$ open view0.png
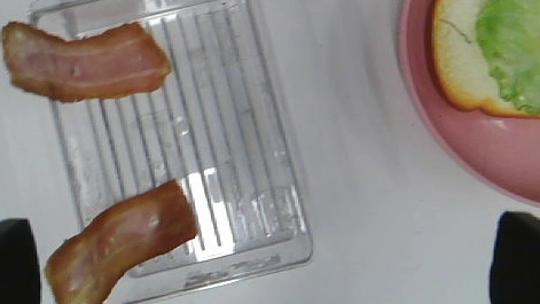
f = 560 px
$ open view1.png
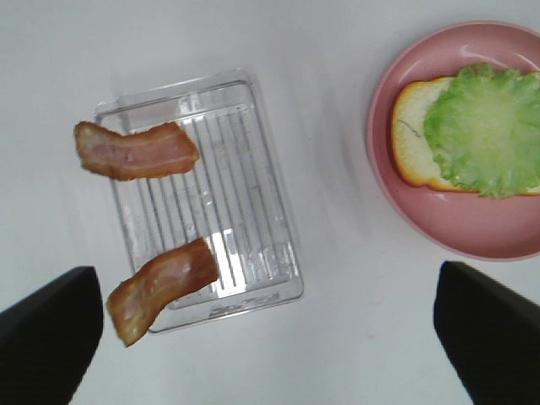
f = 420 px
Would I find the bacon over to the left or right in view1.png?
Left
